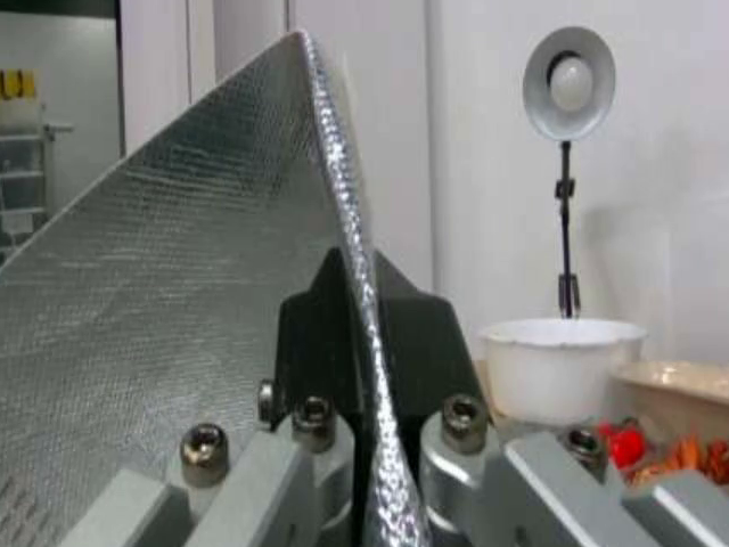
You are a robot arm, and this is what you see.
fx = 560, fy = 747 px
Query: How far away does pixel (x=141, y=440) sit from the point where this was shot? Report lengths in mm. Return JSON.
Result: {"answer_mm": 166}
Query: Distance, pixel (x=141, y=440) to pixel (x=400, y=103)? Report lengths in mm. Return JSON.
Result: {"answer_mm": 1470}
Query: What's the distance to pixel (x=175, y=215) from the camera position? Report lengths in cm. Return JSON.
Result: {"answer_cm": 15.9}
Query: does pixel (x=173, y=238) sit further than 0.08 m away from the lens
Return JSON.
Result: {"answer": true}
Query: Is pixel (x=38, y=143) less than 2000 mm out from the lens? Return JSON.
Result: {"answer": false}
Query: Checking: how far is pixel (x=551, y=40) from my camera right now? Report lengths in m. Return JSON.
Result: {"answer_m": 0.819}
